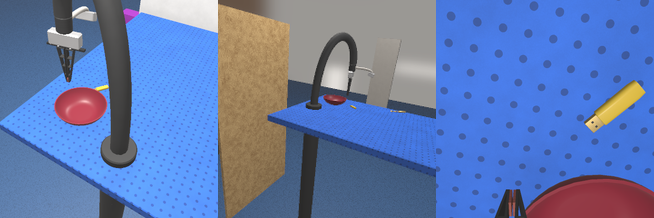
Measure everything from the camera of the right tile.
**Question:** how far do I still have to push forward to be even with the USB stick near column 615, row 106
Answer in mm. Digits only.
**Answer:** 37

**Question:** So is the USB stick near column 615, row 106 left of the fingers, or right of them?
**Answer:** right

